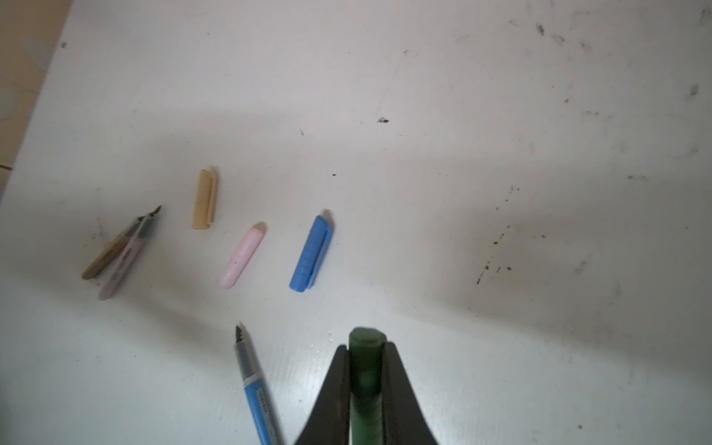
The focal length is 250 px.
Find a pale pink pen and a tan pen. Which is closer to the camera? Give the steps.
Pale pink pen: at (253, 237), depth: about 21.9 cm
Tan pen: at (109, 252), depth: about 28.9 cm
Depths: 21.9 < 28.9
Closer to the camera: pale pink pen
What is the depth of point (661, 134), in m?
0.144
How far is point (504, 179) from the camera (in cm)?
16.8
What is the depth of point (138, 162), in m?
0.313
